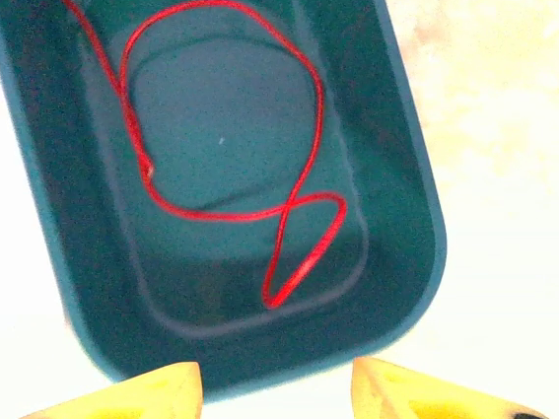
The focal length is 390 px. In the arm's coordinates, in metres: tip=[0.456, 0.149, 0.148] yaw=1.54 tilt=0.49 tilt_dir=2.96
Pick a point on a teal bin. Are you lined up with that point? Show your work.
Teal bin: at (161, 289)
Going straight down, the gripper lands at: (258, 302)
Offset right in the image ≈ -0.054 m
Offset up in the image ≈ 0.009 m
Image right, in the arm's axes = (cos(yaw), sin(yaw)) = (cos(1.54), sin(1.54)) = (0.031, 1.000)
Image up, in the arm's axes = (-sin(yaw), cos(yaw)) = (-1.000, 0.031)
Move = offset right * image right + offset up * image up = -0.054 * (0.031, 1.000) + 0.009 * (-1.000, 0.031) = (-0.011, -0.054) m
New position = tip + move = (0.456, 0.149) + (-0.011, -0.054) = (0.445, 0.095) m
Distance to move = sqrt((-0.011)^2 + (-0.054)^2) = 0.055 m
Lined up (within 0.02 m)? 0.055 >= 0.02, so no
